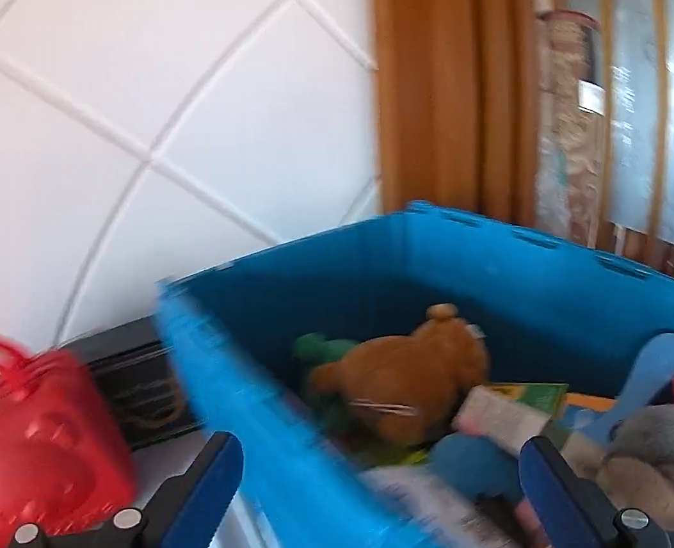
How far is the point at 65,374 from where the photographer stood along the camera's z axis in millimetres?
364

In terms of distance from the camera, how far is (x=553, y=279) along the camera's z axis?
0.401m

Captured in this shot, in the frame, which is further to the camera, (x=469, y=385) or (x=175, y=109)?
(x=175, y=109)

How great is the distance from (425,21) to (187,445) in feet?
2.798

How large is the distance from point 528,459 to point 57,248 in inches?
26.05

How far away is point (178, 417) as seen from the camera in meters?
0.544

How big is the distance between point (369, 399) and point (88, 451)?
340 mm

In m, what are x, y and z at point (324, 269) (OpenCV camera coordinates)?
(-0.017, -0.006, 0.506)

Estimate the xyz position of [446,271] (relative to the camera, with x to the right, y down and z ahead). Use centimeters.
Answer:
(15.2, -0.6, 53.4)

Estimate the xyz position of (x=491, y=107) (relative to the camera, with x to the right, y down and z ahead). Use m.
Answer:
(0.317, -0.368, 0.743)

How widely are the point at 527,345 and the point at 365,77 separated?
0.591m

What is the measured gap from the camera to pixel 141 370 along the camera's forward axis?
0.500 m

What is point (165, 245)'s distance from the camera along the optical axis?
61.8 centimetres

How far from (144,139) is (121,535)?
2.030 feet

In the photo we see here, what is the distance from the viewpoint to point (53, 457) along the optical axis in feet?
1.067

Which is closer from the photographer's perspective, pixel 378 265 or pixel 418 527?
pixel 418 527

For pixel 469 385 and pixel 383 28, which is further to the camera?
pixel 383 28

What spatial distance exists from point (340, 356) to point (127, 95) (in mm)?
514

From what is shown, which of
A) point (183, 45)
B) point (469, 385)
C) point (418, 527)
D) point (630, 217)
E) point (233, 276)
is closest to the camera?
point (418, 527)

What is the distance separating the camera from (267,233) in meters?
0.717

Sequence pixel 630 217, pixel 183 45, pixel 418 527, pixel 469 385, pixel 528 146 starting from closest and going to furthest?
pixel 418 527 < pixel 469 385 < pixel 183 45 < pixel 528 146 < pixel 630 217

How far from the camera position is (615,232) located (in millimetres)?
1188

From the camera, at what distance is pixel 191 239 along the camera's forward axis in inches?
25.19
